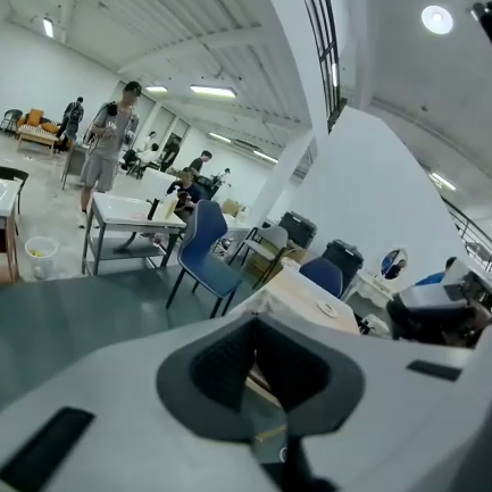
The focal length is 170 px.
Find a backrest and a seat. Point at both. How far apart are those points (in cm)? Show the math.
Backrest: at (206, 226), depth ≈ 112.3 cm
Seat: at (319, 270), depth ≈ 154.9 cm
Difference across the image ≈ 103.6 cm
Depth difference = 154.9 − 112.3 = 42.6 cm
Total distance = √(difference across the image² + depth difference²) = √(103.6² + 42.6²) = 112.0 cm
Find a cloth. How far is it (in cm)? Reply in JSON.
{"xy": [107, 146], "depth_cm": 128.6}
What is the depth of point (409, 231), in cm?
242.8
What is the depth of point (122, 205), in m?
1.083
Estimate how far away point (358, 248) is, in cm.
277.1
